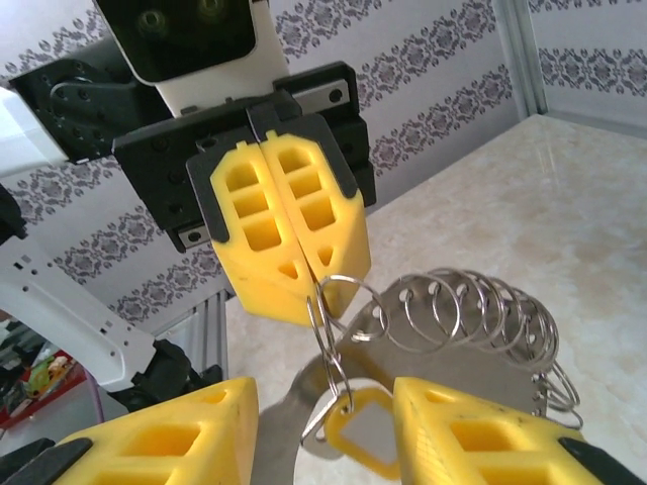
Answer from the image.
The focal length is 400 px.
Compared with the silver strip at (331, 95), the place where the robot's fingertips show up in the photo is lower.
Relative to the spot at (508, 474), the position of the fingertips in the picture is higher.
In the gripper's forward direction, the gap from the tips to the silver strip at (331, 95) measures 11.4 cm.
